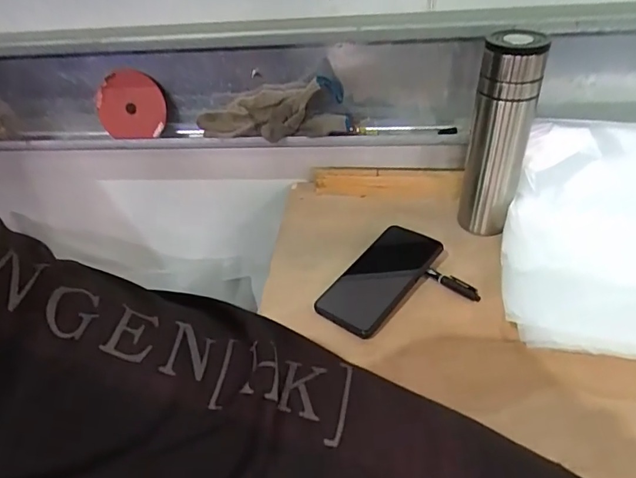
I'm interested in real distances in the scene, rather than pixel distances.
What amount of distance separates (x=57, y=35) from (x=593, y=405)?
0.76 m

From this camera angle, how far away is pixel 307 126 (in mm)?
632

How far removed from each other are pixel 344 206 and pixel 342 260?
0.442 ft

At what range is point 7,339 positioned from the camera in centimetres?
16.0

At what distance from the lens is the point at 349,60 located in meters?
0.66

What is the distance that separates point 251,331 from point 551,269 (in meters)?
0.42

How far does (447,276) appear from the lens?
1.749 feet

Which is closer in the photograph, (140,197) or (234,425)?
(234,425)

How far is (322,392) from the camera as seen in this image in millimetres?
193

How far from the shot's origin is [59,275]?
0.18m

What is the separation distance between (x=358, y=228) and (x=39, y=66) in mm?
513

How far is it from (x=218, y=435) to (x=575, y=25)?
593 millimetres

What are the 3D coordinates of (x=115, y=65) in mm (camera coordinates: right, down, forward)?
(-275, -236, 632)

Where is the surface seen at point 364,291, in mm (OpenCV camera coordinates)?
(83, 95, 838)

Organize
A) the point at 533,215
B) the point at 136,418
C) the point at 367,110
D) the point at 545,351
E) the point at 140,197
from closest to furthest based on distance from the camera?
the point at 136,418, the point at 545,351, the point at 533,215, the point at 367,110, the point at 140,197

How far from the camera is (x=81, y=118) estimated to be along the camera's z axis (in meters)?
0.70

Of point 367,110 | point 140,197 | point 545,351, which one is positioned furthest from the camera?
point 140,197

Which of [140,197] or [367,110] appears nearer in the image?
[367,110]

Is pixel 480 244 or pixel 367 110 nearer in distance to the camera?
pixel 480 244

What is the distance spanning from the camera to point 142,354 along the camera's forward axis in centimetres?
17.8

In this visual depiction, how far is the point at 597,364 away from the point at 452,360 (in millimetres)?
131

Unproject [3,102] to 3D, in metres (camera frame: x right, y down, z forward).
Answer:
(-0.484, -0.210, 0.716)

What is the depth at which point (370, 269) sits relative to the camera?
2.629 ft
